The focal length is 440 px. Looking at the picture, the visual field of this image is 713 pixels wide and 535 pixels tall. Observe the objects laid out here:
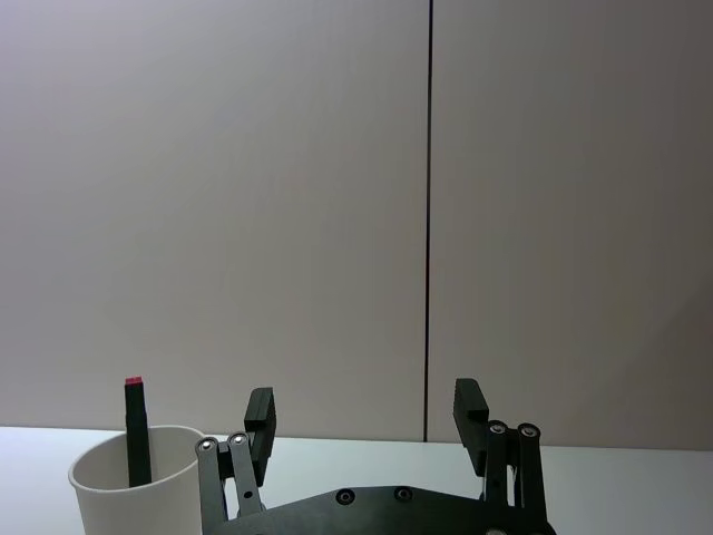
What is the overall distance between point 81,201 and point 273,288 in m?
0.264

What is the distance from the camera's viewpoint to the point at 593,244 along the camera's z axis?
1.578 ft

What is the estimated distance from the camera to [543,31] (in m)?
0.454

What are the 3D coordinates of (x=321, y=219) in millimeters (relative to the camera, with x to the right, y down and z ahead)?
(-39, -57, 516)

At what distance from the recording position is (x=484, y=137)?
478mm

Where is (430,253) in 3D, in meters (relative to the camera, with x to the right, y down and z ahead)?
(0.088, -0.017, 0.506)

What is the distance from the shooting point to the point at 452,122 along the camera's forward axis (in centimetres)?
48.0

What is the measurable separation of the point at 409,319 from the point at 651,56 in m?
0.374

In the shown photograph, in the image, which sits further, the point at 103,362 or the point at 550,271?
the point at 103,362

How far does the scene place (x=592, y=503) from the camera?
429mm

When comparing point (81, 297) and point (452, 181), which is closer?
point (452, 181)

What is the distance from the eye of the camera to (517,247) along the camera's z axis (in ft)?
1.616

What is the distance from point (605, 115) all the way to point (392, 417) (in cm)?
41.7

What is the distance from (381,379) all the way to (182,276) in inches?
10.95

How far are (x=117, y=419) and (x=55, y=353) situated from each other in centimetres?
12.0

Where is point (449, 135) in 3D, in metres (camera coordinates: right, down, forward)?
(0.105, -0.146, 0.482)

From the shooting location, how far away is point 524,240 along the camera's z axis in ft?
1.609

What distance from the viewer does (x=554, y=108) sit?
18.29 inches

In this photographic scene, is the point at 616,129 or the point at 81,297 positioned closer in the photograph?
the point at 616,129

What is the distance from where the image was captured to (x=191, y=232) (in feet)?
1.760

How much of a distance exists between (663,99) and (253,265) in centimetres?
48.3
